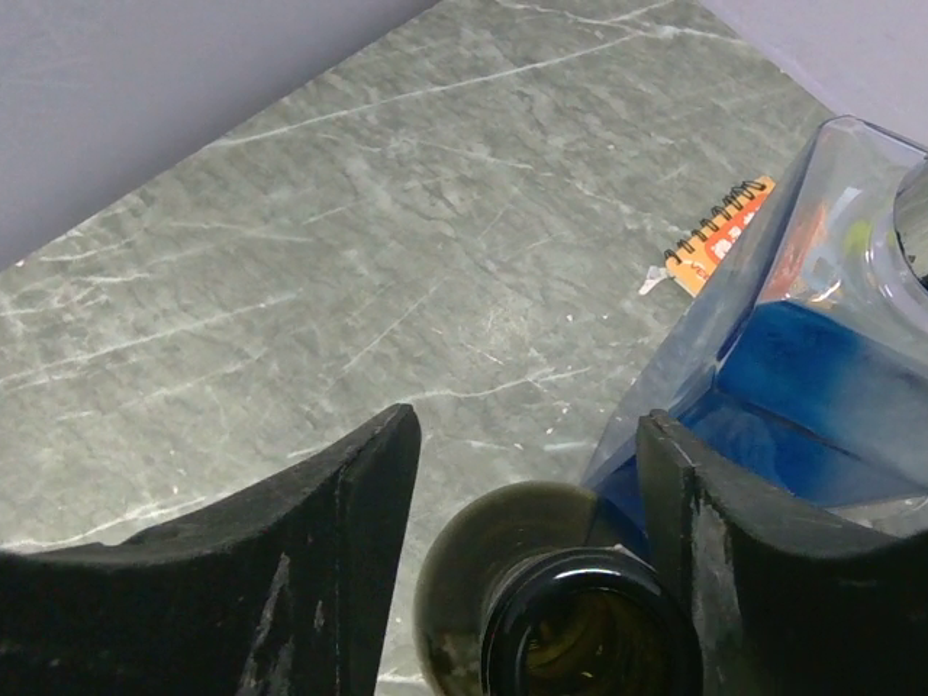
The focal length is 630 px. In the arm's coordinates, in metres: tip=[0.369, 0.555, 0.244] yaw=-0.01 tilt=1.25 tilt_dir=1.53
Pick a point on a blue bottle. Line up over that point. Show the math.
Blue bottle: pixel (859, 363)
Where the gripper would land: (515, 523)
Gap right in the image ≈ 0.060 m
Gap up in the image ≈ 0.003 m
Image right, in the arm's axes = (cos(yaw), sin(yaw)) = (cos(-0.01), sin(-0.01)) = (1.000, -0.010)
Image up, in the arm's axes = (-sin(yaw), cos(yaw)) = (0.010, 1.000)
Move = gap right · image right + gap up · image up = 0.060 · (1.000, -0.010) + 0.003 · (0.010, 1.000) = (0.060, 0.002) m
Goal = tip + move = (0.369, 0.555) + (0.060, 0.002) = (0.429, 0.557) m
Length of the move = √(0.060² + 0.002²) = 0.060 m
Lined up before moving (within 0.02 m)? 0.060 ≥ 0.02, so no
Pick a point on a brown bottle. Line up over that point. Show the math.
Brown bottle: pixel (512, 622)
Where the gripper would land: (515, 523)
Gap right in the image ≈ -0.004 m
Gap up in the image ≈ -0.041 m
Image right, in the arm's axes = (cos(yaw), sin(yaw)) = (cos(-0.01), sin(-0.01)) = (1.000, -0.010)
Image up, in the arm's axes = (-sin(yaw), cos(yaw)) = (0.010, 1.000)
Move = gap right · image right + gap up · image up = -0.004 · (1.000, -0.010) + (-0.041) · (0.010, 1.000) = (-0.004, -0.041) m
Goal = tip + move = (0.369, 0.555) + (-0.004, -0.041) = (0.365, 0.514) m
Length of the move = √((-0.004)² + (-0.041)²) = 0.041 m
Lined up before moving (within 0.02 m)? 0.041 ≥ 0.02, so no
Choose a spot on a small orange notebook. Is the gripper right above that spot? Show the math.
Small orange notebook: pixel (696, 254)
Where the gripper would land: (515, 523)
Gap right in the image ≈ 0.115 m
Gap up in the image ≈ 0.172 m
Image right, in the arm's axes = (cos(yaw), sin(yaw)) = (cos(-0.01), sin(-0.01)) = (1.000, -0.010)
Image up, in the arm's axes = (-sin(yaw), cos(yaw)) = (0.010, 1.000)
Move = gap right · image right + gap up · image up = 0.115 · (1.000, -0.010) + 0.172 · (0.010, 1.000) = (0.117, 0.171) m
Goal = tip + move = (0.369, 0.555) + (0.117, 0.171) = (0.486, 0.726) m
Length of the move = √(0.117² + 0.171²) = 0.207 m
Lined up (within 0.02 m)? 0.207 ≥ 0.02, so no
